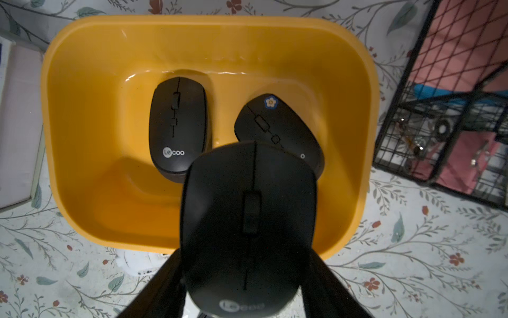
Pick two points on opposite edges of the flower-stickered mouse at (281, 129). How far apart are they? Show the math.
True span: about 8.0 cm
Edges: (240, 110), (321, 148)
Apparent span = sqrt((321 - 240)^2 + (148 - 110)^2) = 89 px
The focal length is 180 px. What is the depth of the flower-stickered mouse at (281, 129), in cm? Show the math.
Depth = focal length * true span / apparent span = 180 * 8.0 / 89 = 16.2 cm
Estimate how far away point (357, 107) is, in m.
0.130
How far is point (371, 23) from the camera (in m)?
0.170
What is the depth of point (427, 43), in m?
0.163
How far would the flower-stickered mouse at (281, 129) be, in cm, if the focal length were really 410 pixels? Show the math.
Depth = focal length * true span / apparent span = 410 * 8.0 / 89 = 36.9 cm
